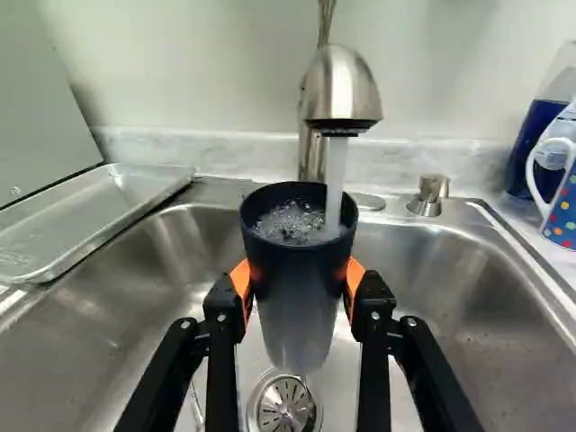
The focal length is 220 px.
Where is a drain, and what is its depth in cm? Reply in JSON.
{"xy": [283, 405], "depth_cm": 32.2}
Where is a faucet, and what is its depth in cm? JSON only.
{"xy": [340, 105], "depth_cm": 12.4}
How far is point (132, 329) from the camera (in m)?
0.331
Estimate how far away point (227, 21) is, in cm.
35.4
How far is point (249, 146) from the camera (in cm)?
44.6
